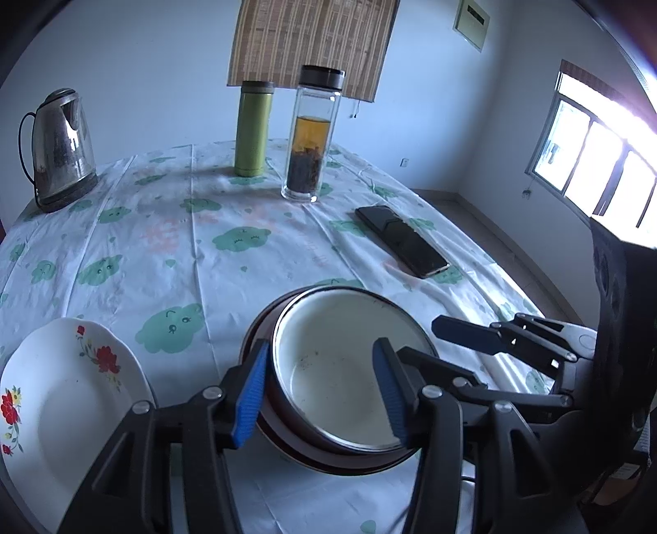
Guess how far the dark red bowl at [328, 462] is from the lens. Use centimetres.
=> 9
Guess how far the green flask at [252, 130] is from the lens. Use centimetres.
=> 37
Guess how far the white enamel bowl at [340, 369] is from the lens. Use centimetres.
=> 17
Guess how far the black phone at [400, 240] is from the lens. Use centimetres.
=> 35
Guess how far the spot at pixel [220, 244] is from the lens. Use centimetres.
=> 28
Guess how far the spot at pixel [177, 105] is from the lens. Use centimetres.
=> 111
